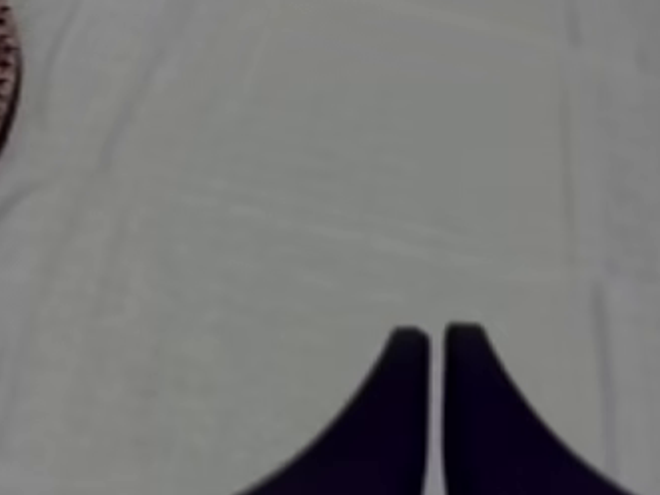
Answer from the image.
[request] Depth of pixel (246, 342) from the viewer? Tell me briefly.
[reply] Depth: 0.304 m.
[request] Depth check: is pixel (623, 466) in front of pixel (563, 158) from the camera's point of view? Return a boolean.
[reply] true
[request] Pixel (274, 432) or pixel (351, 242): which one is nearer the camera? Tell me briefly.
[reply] That would be pixel (274, 432).
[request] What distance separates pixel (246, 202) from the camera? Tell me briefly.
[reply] Roughly 0.350 m from the viewpoint.
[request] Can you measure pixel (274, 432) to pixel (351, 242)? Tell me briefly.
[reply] ~0.098 m
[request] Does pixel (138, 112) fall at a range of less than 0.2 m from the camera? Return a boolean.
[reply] false
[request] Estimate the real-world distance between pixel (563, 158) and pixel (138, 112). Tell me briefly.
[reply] It's about 0.221 m.
